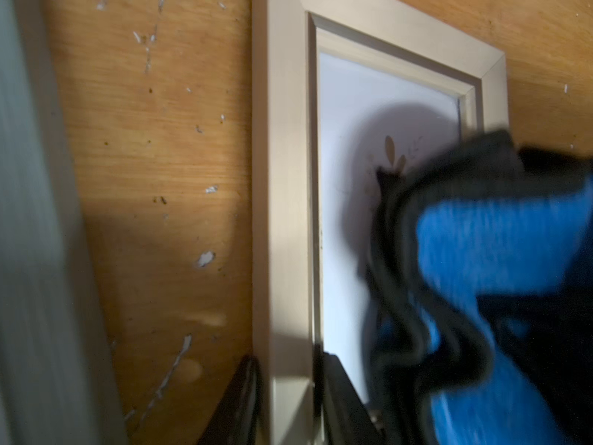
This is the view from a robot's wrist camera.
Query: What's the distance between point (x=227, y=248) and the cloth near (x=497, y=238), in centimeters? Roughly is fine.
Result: 10 cm.
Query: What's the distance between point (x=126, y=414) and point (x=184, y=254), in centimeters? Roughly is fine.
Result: 5 cm.
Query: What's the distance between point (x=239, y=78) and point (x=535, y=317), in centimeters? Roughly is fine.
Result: 14 cm.
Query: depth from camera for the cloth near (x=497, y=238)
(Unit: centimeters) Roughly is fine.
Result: 10 cm.
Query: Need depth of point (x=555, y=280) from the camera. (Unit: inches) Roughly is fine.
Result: 4 in.
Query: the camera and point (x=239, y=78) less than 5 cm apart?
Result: No.
